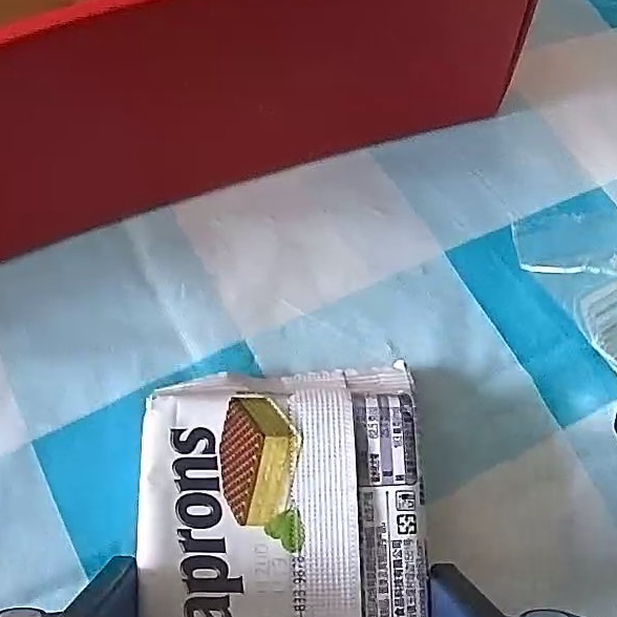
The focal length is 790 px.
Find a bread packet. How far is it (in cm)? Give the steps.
Position in the image: (281, 556)
Edges: (139, 572), (425, 559)
Apparent size = sqrt((425 - 139)^2 + (572 - 559)^2) = 286 px
Real size ≈ 5.4 cm
Depth = focal length * real size / apparent size = 790 * 5.4 / 286 = 14.9 cm
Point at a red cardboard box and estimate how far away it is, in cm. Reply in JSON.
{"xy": [37, 130], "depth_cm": 15.9}
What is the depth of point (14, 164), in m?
0.165
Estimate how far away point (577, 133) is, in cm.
21.6
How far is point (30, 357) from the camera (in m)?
0.184
